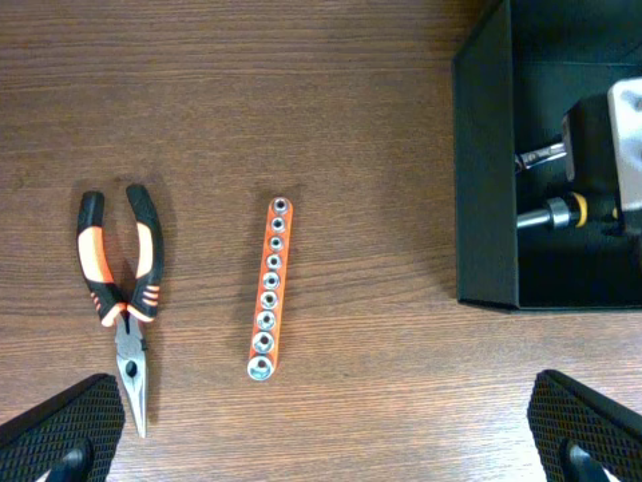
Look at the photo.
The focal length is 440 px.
Pixel column 369, row 185 — depth?
1) 20.4cm
2) 13.4cm
3) 31.1cm

3) 31.1cm

Tell me the distance between the camera and the container at column 486, row 161.
1) 26.3cm
2) 118.2cm
3) 55.7cm
4) 250.6cm

1) 26.3cm

Say whether the worktop at column 301, row 107 sits closer to the lens than pixel column 595, row 105 does.
1) No
2) Yes

1) No

depth of the pliers at column 121, row 301
1) 58.0cm
2) 116.5cm
3) 28.9cm
4) 234.1cm

3) 28.9cm

Pixel column 225, row 264 is less than 16cm from camera, true?
1) No
2) Yes

1) No

Please estimate how far the worktop at column 301, row 107 lies from the container at column 486, row 161.
1) 3.9cm
2) 7.3cm
3) 13.5cm
4) 2.1cm

3) 13.5cm

What is the depth value of the socket rail at column 269, row 288?
1) 15.7cm
2) 28.4cm

2) 28.4cm

